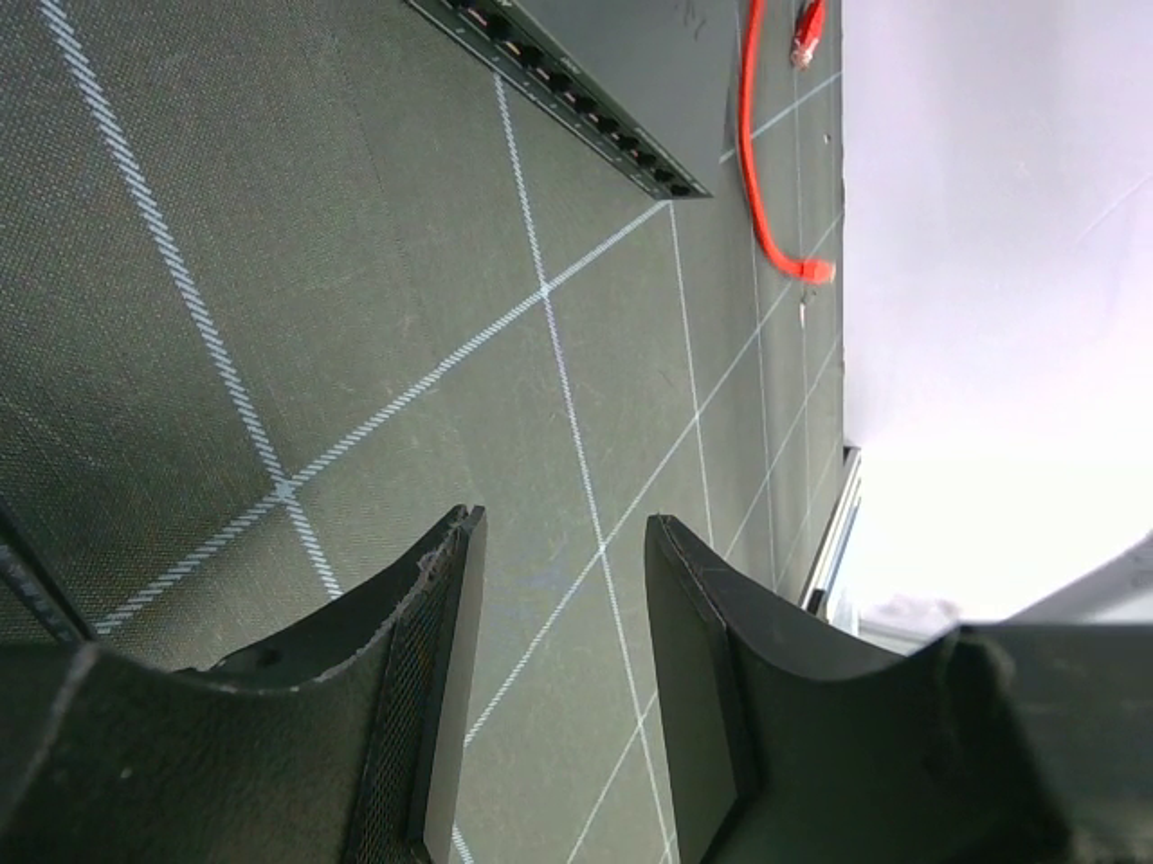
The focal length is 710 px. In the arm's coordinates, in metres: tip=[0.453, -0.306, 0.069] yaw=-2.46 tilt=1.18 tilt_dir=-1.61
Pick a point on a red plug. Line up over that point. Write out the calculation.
Red plug: at (811, 26)
Where the gripper would land: (384, 496)
Offset right in the picture ≈ 0.336 m
Offset up in the picture ≈ 0.236 m
Picture right, in the arm's axes = (cos(yaw), sin(yaw)) = (cos(-2.46), sin(-2.46)) = (-0.777, -0.630)
Picture up, in the arm's axes = (-sin(yaw), cos(yaw)) = (0.630, -0.777)
Move = offset right × picture right + offset up × picture up = 0.336 × (-0.777, -0.630) + 0.236 × (0.630, -0.777) = (-0.112, -0.395) m
Target = tip + move = (0.453, -0.306) + (-0.112, -0.395) = (0.341, -0.701) m
Distance to move = √((-0.112)² + (-0.395)²) = 0.411 m
Lined up already (within 0.02 m)? 0.411 ≥ 0.02, so no
